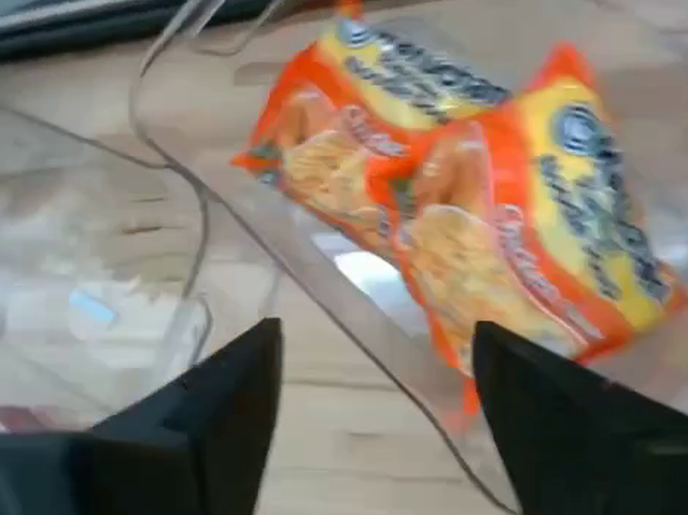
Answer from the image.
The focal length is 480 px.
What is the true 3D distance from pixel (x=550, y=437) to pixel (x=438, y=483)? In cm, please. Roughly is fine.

20

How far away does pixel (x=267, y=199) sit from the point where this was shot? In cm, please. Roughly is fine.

31

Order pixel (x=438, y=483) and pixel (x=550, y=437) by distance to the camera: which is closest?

pixel (x=550, y=437)

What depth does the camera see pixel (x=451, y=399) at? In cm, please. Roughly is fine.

26

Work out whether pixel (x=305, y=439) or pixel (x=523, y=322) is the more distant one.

pixel (x=305, y=439)

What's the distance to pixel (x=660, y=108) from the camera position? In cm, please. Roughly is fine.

25

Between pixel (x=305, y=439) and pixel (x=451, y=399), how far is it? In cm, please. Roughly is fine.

9

